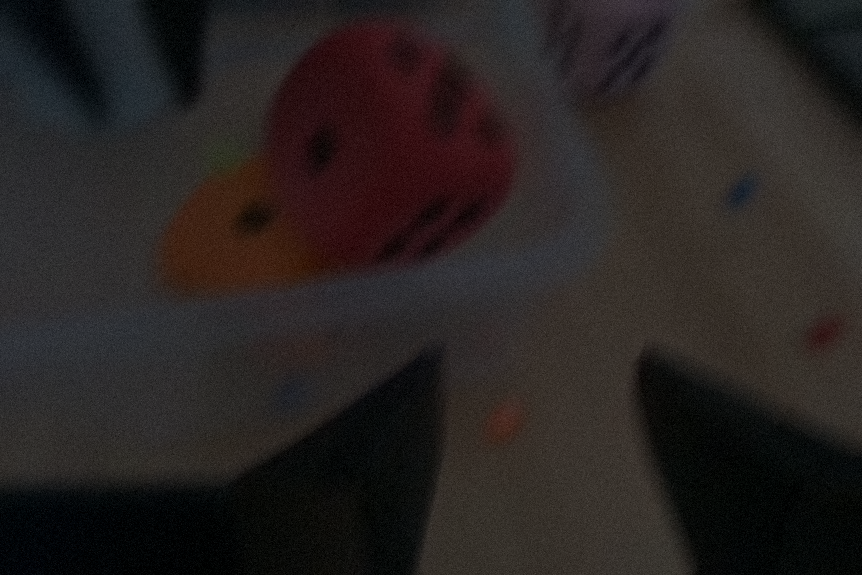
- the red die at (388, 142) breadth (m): 0.103
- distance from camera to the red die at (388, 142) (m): 0.190
